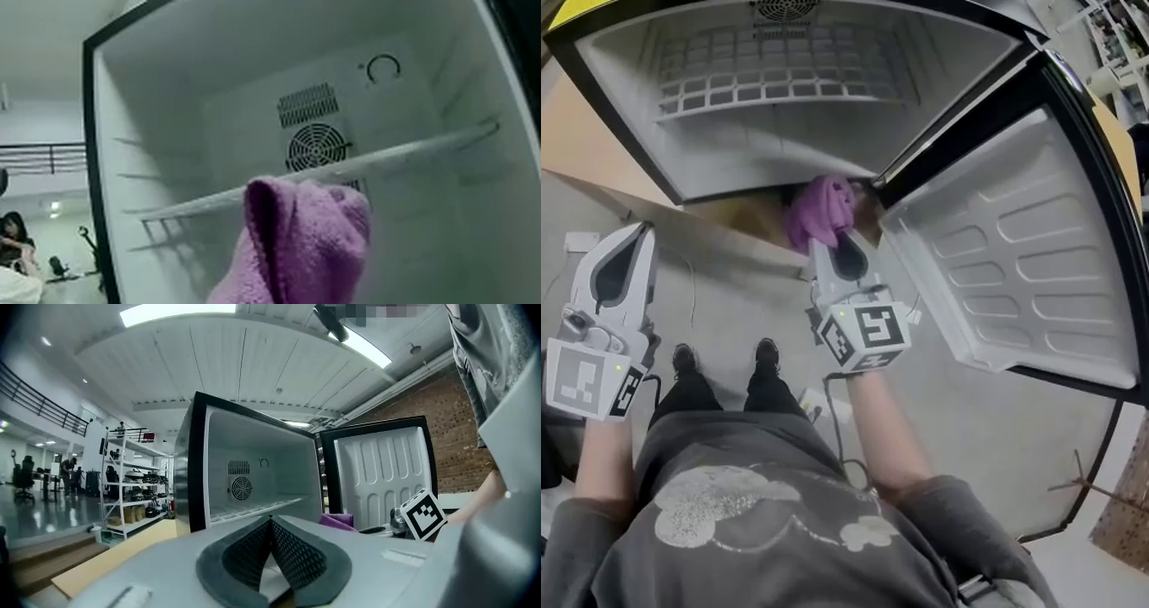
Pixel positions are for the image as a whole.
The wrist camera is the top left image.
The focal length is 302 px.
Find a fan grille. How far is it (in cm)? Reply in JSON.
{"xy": [314, 148], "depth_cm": 43.1}
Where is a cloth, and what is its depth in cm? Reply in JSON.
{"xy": [294, 284], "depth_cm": 9.1}
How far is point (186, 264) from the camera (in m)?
0.361
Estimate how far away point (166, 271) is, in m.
0.326
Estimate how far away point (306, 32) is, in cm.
37.5
